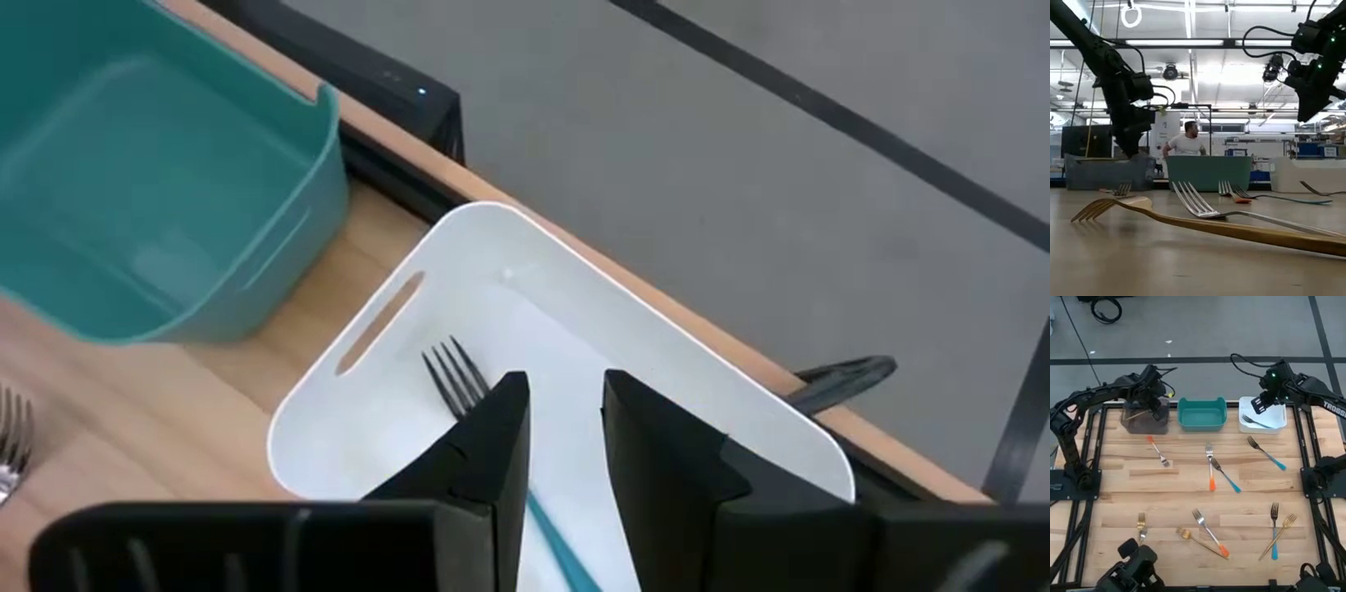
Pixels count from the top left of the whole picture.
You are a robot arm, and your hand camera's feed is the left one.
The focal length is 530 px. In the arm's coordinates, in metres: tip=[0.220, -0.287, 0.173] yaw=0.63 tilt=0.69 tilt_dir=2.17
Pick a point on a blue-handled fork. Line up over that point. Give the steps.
Blue-handled fork: at (451, 377)
Going straight down, the gripper lands at: (532, 443)
Gap right in the picture ≈ -0.042 m
Gap up in the picture ≈ 0.032 m
Picture right, in the arm's axes = (cos(yaw), sin(yaw)) = (cos(0.63), sin(0.63)) = (0.808, 0.589)
Picture up, in the arm's axes = (-sin(yaw), cos(yaw)) = (-0.589, 0.808)
Move = gap right × picture right + gap up × picture up = -0.042 × (0.808, 0.589) + 0.032 × (-0.589, 0.808) = (-0.053, 0.001) m
New position = tip + move = (0.220, -0.287) + (-0.053, 0.001) = (0.167, -0.286) m
Distance to move = √((-0.053)² + 0.001²) = 0.053 m
Lined up already (within 0.02 m)? 0.053 ≥ 0.02, so no
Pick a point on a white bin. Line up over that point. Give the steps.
White bin: at (412, 313)
Going straight down, the gripper lands at: (532, 443)
Gap right in the picture ≈ -0.058 m
Gap up in the picture ≈ 0.056 m
Picture right, in the arm's axes = (cos(yaw), sin(yaw)) = (cos(0.63), sin(0.63)) = (0.808, 0.589)
Picture up, in the arm's axes = (-sin(yaw), cos(yaw)) = (-0.589, 0.808)
Move = gap right × picture right + gap up × picture up = -0.058 × (0.808, 0.589) + 0.056 × (-0.589, 0.808) = (-0.080, 0.011) m
New position = tip + move = (0.220, -0.287) + (-0.080, 0.011) = (0.140, -0.276) m
Distance to move = √((-0.080)² + 0.011²) = 0.081 m
Lined up already (within 0.02 m)? 0.081 ≥ 0.02, so no
